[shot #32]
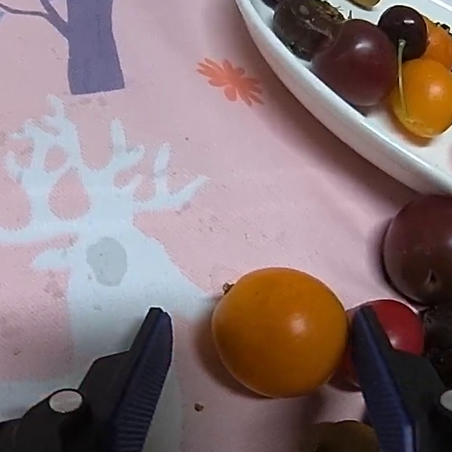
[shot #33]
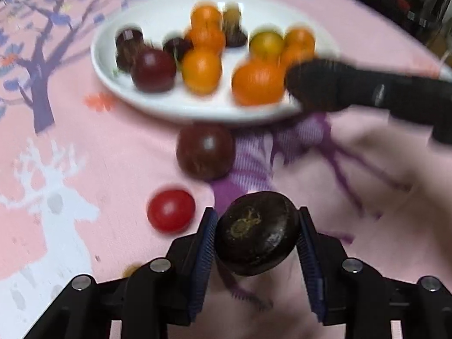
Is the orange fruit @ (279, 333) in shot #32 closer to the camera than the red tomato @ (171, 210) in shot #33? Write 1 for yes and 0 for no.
1
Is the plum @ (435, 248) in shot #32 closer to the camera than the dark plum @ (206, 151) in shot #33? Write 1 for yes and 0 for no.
1
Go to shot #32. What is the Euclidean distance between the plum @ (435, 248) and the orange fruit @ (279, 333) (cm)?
6.8
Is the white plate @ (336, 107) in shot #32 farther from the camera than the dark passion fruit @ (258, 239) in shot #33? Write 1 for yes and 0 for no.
1
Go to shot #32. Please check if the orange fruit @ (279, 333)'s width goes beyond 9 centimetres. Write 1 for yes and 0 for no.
0
